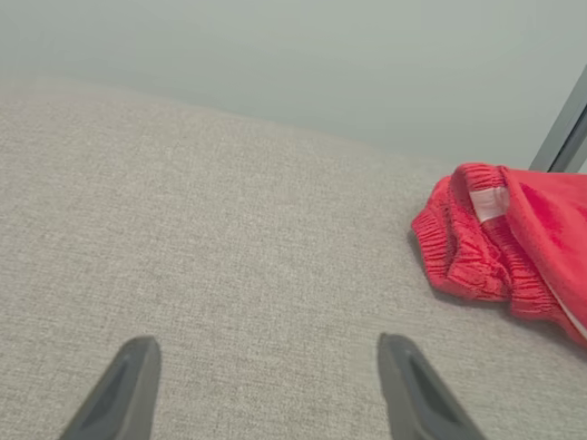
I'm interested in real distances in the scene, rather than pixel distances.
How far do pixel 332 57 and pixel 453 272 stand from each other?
48.0 centimetres

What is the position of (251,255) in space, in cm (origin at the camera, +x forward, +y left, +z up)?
(26.6, 2.1, -1.8)

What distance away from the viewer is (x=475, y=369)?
0.766 ft

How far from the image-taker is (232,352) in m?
0.212

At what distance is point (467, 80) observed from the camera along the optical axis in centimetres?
70.4

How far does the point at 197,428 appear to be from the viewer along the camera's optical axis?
18.0 cm

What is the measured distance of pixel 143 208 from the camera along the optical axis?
28.4 centimetres

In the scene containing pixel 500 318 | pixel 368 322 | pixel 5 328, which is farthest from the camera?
pixel 500 318

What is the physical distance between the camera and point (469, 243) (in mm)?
272

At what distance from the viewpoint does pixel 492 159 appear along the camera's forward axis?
0.757 meters

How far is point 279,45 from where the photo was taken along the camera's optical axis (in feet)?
2.244

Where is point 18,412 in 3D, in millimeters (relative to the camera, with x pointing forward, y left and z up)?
(172, 92, -64)

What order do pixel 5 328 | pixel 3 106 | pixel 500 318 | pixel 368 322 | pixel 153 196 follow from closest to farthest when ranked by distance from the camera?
pixel 5 328 < pixel 368 322 < pixel 500 318 < pixel 153 196 < pixel 3 106

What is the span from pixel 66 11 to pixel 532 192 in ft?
1.909

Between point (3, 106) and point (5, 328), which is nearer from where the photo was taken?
point (5, 328)

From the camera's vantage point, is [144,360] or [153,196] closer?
[144,360]

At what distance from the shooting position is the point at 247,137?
1.305ft

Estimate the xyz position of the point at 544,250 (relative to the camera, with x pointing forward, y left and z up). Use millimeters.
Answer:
(260, -117, -14)

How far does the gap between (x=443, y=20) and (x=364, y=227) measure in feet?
1.462

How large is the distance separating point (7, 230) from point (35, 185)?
42 mm

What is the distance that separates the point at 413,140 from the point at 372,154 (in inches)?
12.94

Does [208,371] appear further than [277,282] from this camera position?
No

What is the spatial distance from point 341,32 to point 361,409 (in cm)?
55.7
